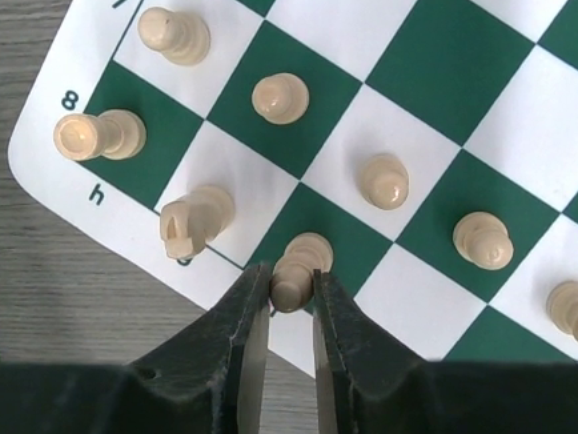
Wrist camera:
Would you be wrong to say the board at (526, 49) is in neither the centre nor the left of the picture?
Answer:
No.
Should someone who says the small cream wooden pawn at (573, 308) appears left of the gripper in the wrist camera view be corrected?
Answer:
Yes.
